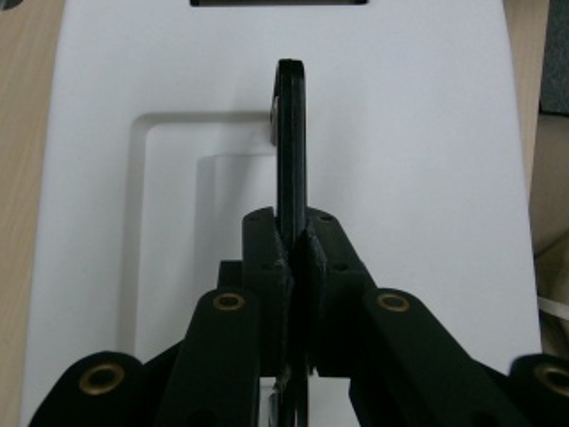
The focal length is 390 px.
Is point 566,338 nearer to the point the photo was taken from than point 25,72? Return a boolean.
False

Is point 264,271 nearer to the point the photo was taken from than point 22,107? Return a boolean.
True

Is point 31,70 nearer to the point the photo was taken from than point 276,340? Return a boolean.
False

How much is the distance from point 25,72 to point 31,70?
6 mm

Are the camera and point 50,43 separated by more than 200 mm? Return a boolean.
True

